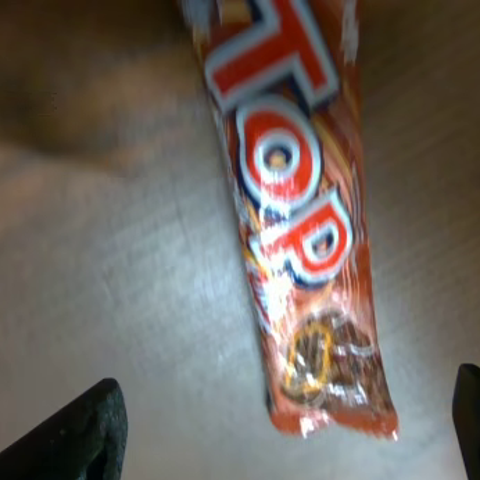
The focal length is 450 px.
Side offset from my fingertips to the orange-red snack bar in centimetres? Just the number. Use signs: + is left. +0.1
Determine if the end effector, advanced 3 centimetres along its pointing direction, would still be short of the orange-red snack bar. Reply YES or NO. YES
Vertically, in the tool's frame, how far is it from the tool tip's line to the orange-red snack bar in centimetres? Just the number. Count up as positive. +7.0
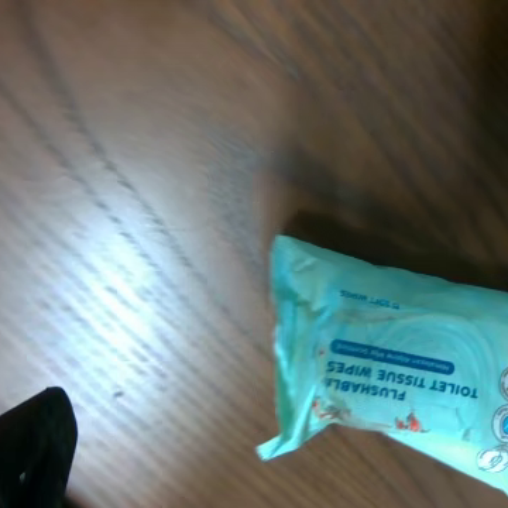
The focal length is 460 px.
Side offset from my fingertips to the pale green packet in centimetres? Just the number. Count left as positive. -4.4
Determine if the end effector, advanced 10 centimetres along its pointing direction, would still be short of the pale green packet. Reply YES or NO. NO
